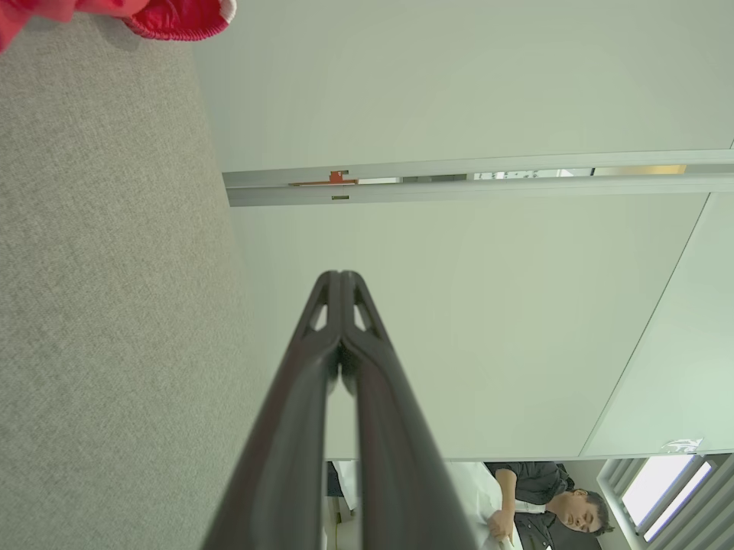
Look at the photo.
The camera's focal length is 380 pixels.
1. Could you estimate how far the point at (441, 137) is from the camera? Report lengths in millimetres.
691
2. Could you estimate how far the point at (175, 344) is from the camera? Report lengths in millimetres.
270
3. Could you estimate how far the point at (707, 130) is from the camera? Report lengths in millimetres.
688
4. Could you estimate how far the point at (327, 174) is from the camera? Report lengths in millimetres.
721
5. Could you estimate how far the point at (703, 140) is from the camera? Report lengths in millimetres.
698
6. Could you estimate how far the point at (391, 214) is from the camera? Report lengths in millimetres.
775
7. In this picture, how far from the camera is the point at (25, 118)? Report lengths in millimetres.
145
